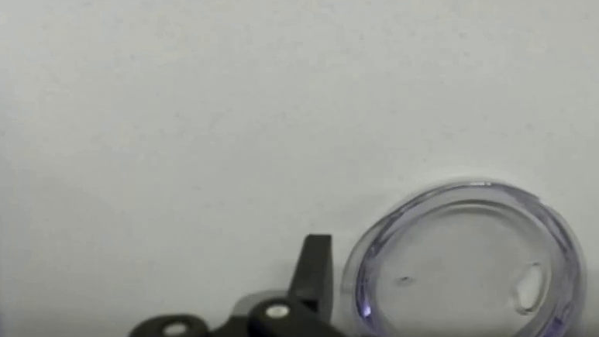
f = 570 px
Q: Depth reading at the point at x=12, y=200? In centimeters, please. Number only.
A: 20.1
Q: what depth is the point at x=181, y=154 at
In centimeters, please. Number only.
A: 19.2
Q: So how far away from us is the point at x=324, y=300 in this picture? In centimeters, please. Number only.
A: 13.4
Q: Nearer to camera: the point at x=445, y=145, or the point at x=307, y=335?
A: point at x=307, y=335
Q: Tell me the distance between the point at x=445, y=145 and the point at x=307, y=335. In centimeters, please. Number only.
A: 9.9
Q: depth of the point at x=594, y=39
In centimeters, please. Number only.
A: 17.2
